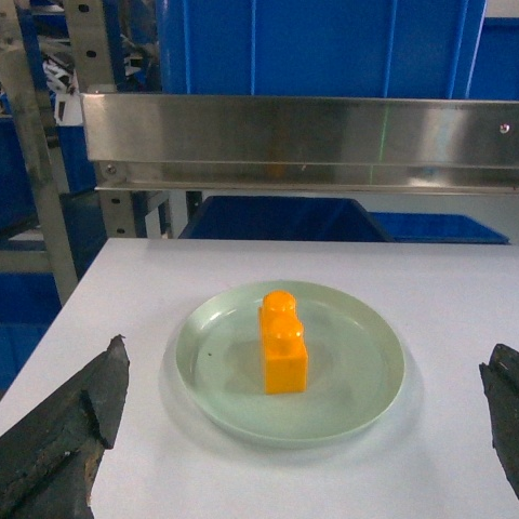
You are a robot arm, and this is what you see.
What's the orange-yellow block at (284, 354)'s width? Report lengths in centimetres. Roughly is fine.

approximately 3 centimetres

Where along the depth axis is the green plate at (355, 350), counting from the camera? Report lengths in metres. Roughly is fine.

approximately 0.37 metres

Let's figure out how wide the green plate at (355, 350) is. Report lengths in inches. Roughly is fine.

approximately 7 inches

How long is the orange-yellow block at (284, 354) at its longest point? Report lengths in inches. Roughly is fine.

approximately 3 inches

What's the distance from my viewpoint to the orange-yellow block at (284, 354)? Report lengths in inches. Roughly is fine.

approximately 12 inches

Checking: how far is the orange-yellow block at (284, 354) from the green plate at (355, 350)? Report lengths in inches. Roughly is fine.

approximately 3 inches

